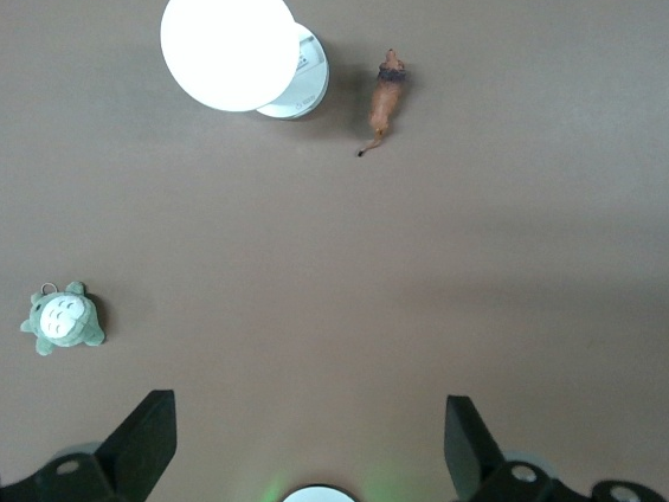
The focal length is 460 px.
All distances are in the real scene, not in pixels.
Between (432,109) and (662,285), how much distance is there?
0.405m

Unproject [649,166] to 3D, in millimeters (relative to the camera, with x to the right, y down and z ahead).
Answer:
(418, -112, 598)

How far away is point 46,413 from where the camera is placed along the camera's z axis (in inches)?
29.19

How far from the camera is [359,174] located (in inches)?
24.65

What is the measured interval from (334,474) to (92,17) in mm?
749

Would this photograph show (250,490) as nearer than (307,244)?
No

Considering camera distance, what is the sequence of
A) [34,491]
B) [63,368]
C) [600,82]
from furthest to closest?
[63,368], [600,82], [34,491]

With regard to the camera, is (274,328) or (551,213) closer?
(551,213)

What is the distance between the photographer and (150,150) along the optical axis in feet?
2.096

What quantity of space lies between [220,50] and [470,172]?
366 mm

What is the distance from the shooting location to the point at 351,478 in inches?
28.69

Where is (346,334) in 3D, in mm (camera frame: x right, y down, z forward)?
(18, 123, 677)

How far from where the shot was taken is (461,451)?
130 mm

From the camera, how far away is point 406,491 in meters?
0.727

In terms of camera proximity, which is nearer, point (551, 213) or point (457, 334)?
point (551, 213)

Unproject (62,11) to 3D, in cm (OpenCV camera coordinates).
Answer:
(-36.2, -31.9, 60.7)

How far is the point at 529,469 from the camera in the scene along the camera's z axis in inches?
4.13

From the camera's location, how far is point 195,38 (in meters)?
0.384

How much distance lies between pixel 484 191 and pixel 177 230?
43.5 centimetres

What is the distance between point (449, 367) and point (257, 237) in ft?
1.114

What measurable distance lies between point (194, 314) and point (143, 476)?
581mm

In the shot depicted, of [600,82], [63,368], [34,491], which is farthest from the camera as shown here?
[63,368]

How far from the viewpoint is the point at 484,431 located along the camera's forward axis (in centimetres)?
12.6
